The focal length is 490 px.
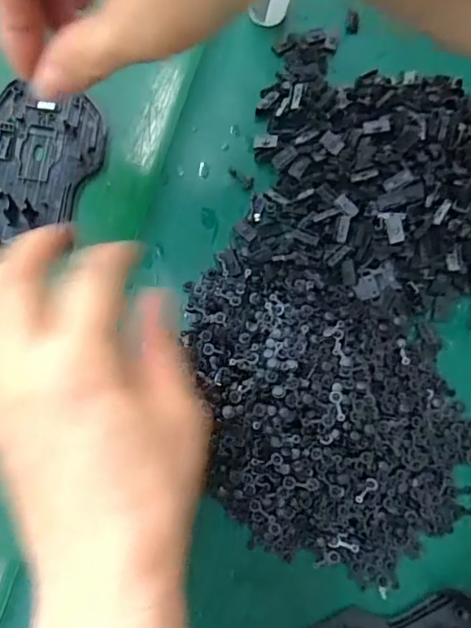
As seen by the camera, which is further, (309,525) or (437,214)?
(437,214)

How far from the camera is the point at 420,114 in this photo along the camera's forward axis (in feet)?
0.967

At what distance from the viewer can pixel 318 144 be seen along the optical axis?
296 millimetres

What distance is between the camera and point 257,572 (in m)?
0.246

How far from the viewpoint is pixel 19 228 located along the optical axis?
0.276m

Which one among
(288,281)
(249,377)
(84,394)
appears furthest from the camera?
(288,281)

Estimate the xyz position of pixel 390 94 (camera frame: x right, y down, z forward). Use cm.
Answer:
(8.5, -12.3, 30.5)

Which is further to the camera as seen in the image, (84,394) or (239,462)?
(239,462)

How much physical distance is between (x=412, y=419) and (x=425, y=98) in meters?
0.179

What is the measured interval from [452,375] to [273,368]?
4.25 inches

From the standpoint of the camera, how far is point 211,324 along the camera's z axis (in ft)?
0.869

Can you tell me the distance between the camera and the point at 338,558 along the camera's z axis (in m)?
0.251

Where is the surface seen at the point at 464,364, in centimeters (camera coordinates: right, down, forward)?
(12.2, 2.9, 29.2)

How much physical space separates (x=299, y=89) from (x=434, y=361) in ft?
0.568

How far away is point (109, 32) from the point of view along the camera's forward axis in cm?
16.7

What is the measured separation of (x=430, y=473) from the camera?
0.872 feet

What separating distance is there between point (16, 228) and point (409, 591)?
0.288 metres

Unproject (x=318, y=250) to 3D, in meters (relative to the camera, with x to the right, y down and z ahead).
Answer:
(0.043, -0.034, 0.287)

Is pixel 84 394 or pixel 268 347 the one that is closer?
pixel 84 394

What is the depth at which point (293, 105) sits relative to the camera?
303 mm

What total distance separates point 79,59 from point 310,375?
6.64 inches

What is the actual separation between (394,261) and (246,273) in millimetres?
79

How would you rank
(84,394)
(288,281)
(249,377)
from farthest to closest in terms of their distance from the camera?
(288,281) > (249,377) > (84,394)
